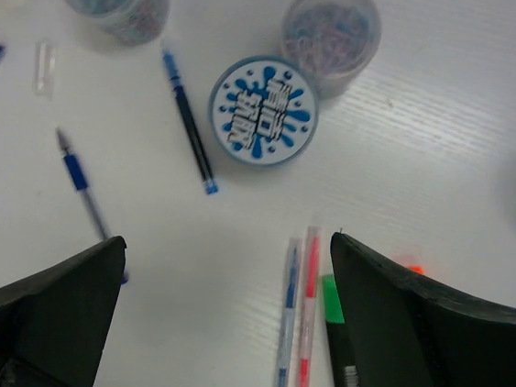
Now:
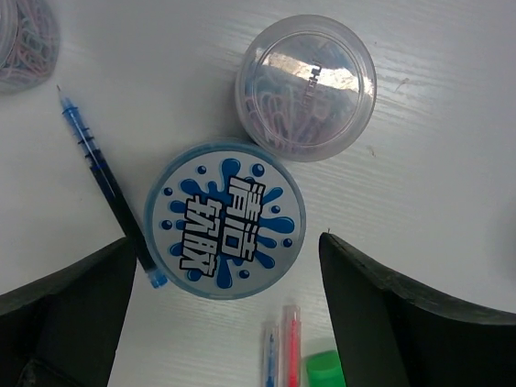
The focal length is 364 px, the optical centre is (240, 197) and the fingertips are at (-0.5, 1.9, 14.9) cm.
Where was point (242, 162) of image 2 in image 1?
[277, 69]
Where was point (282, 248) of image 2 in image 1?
[301, 133]
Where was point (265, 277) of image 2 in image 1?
[286, 153]
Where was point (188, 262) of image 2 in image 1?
[234, 137]
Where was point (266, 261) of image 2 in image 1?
[288, 141]
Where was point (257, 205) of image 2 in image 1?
[285, 100]
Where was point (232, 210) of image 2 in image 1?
[267, 102]
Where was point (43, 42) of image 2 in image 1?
[158, 8]
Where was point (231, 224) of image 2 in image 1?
[266, 112]
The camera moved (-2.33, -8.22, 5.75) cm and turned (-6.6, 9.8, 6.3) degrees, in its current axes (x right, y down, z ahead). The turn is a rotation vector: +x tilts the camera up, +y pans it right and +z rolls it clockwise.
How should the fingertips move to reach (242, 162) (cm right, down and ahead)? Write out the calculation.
Same point in image 1: (277, 69)
Lens distortion: small
With the camera's turn undone = (277, 69) rotated by (6.6, -9.8, -6.3) degrees = (198, 20)
Disparity in y = 20 - 162 = -142 px
Pixels from centre = 20 - 197 = -177 px
Depth = (focal length · move down - pixels from centre · move ahead) / disparity = (364 · (-8.22) - (-177) · 5.75) / (-142) = (-2992.08 - (-1017.75)) / (-142) = -1974.33 / (-142) = 13.9 cm
Right of the camera = (x - centre x) · depth / focal length = (242 - 240) · 13.9 / 364 = 0.1 cm
Down from the camera = (y - centre y) · depth / focal length = (162 - 197) · 13.9 / 364 = -1.3 cm
From the fingertips = (right, down, depth) - fingertips = (0.1, -1.3, 13.9) - (-0.5, 1.9, 14.9) = (0.6, -3.2, -1.0) cm
Would closing now pinch that exact spot? no
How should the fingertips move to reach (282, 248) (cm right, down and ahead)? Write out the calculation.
Same point in image 1: (301, 133)
Lens distortion: small
With the camera's turn undone = (301, 133) rotated by (6.6, -9.8, -6.3) degrees = (229, 87)
Disparity in y = 87 - 248 = -161 px
Pixels from centre = 87 - 197 = -110 px
Depth = (focal length · move down - pixels from centre · move ahead) / disparity = (364 · (-8.22) - (-110) · 5.75) / (-161) = (-2992.08 - (-632.5)) / (-161) = -2359.58 / (-161) = 14.7 cm
Right of the camera = (x - centre x) · depth / focal length = (282 - 240) · 14.7 / 364 = 1.7 cm
Down from the camera = (y - centre y) · depth / focal length = (248 - 197) · 14.7 / 364 = 2.1 cm
From the fingertips = (right, down, depth) - fingertips = (1.7, 2.1, 14.7) - (-0.5, 1.9, 14.9) = (2.2, 0.2, -0.2) cm
Would closing now pinch that exact spot? maybe
